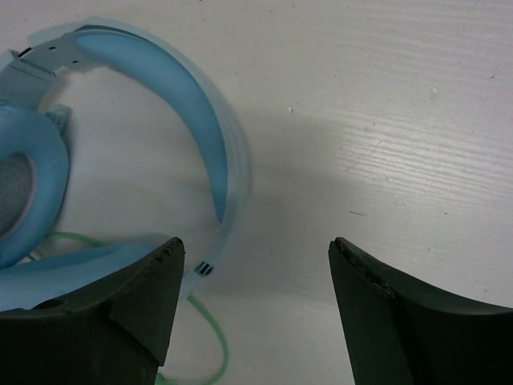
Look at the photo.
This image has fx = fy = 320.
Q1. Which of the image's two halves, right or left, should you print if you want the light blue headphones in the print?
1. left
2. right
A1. 1. left

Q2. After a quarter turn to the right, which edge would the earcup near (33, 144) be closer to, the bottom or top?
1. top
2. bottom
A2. 1. top

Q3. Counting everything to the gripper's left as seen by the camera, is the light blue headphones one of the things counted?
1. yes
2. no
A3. 1. yes

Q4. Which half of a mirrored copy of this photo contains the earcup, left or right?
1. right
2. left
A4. 1. right

